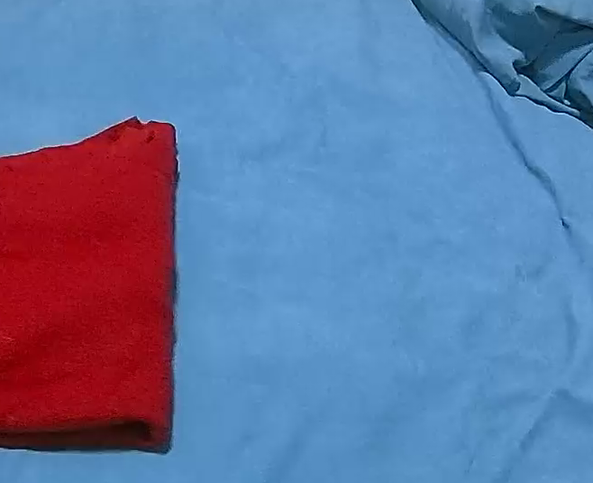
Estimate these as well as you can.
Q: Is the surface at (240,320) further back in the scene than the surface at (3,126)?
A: nope
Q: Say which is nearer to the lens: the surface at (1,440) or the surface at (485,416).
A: surface at (1,440)
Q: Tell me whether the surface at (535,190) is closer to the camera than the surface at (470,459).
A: nope
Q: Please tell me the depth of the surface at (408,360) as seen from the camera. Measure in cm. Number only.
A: 46.1
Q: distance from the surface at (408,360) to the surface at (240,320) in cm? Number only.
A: 12.2
